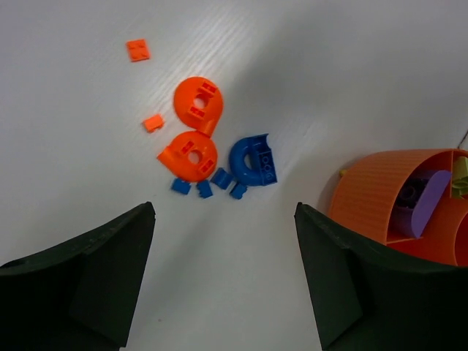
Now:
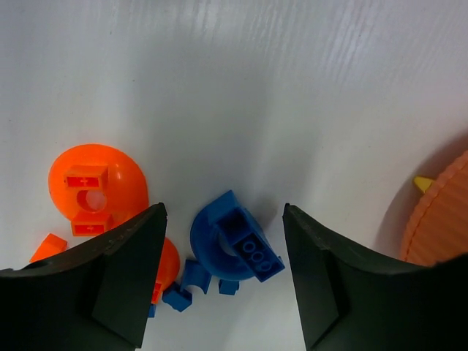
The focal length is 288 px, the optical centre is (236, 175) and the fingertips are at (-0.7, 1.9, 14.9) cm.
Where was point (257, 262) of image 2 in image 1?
[266, 171]
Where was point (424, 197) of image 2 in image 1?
[342, 178]
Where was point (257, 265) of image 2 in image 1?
[265, 173]
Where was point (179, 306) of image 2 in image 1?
[205, 193]
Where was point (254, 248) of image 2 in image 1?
[267, 161]
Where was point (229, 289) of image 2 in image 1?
[240, 191]
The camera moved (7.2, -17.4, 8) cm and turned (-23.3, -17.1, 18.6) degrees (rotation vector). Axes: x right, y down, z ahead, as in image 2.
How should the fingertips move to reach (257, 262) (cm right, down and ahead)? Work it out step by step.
Match in image 1: (266, 171)
Lens distortion: small
With the camera's turn undone = (266, 171) rotated by (23.3, 17.1, -18.6) degrees = (341, 14)
Parallax in y = 14 - 262 = -248 px
Pixels from centre = 14 - 175 = -161 px
Depth = (focal length * move down - pixels from centre * move ahead) / parallax = (288 * (-17.4) - (-161) * 8) / (-248) = (-5011.2 - (-1288)) / (-248) = -3723.2 / (-248) = 15.0 cm
Right of the camera = (x - centre x) * depth / focal length = (257 - 236) * 15.0 / 288 = 1.1 cm
Down from the camera = (y - centre y) * depth / focal length = (262 - 175) * 15.0 / 288 = 4.5 cm
Offset = (right, down, depth) - fingertips = (1.1, 4.5, 15.0) - (-0.7, 1.9, 14.9) = (1.8, 2.6, 0.1) cm
Between the fingers? maybe
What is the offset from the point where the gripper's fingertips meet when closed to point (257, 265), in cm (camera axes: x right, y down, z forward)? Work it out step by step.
Match in image 1: (265, 173)
Lens distortion: small
With the camera's turn undone = (265, 173) rotated by (23.3, 17.1, -18.6) degrees = (341, 17)
Parallax in y = 17 - 265 = -248 px
Pixels from centre = 17 - 175 = -158 px
Depth = (focal length * move down - pixels from centre * move ahead) / parallax = (288 * (-17.4) - (-158) * 8) / (-248) = (-5011.2 - (-1264)) / (-248) = -3747.2 / (-248) = 15.1 cm
Right of the camera = (x - centre x) * depth / focal length = (257 - 236) * 15.1 / 288 = 1.1 cm
Down from the camera = (y - centre y) * depth / focal length = (265 - 175) * 15.1 / 288 = 4.7 cm
Offset = (right, down, depth) - fingertips = (1.1, 4.7, 15.1) - (-0.7, 1.9, 14.9) = (1.8, 2.8, 0.2) cm
Between the fingers? no
